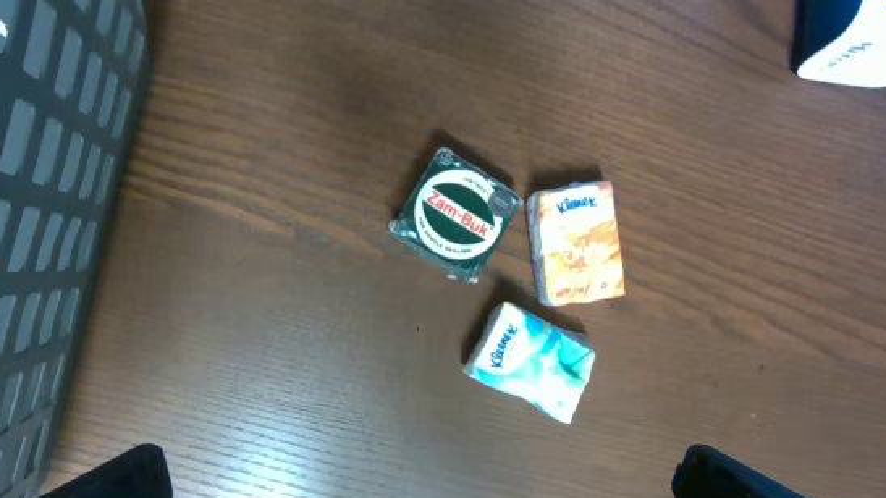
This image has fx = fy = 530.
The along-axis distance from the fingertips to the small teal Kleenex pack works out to 20 centimetres.
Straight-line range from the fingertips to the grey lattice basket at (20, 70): 19 centimetres.
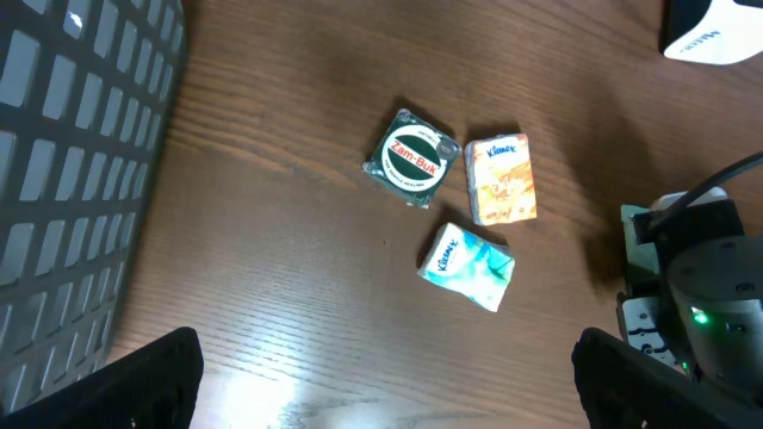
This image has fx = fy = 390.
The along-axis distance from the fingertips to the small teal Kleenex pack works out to 20 centimetres.
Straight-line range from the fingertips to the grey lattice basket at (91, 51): 19 centimetres.
